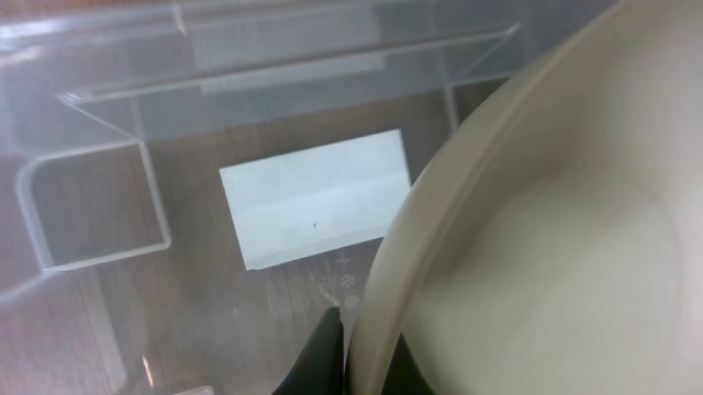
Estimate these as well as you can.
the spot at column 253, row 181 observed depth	9.5 in
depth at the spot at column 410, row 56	10.2 in
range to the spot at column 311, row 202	9.8 in
